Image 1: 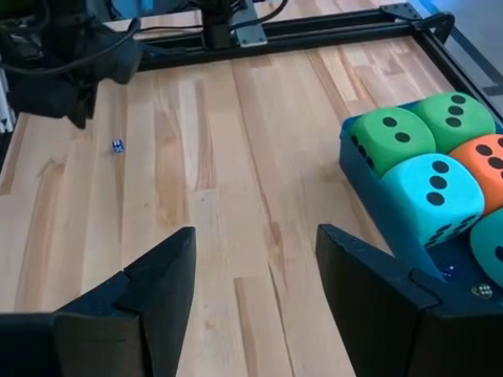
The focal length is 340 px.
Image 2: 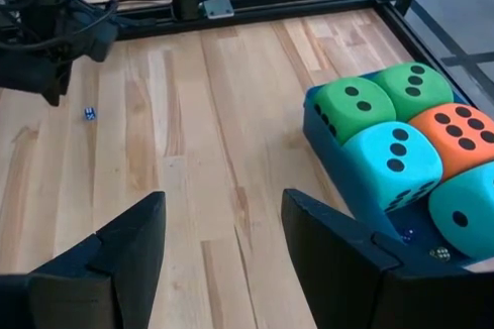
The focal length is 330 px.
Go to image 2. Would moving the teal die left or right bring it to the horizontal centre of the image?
Left.
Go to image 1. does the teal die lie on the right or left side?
Right.
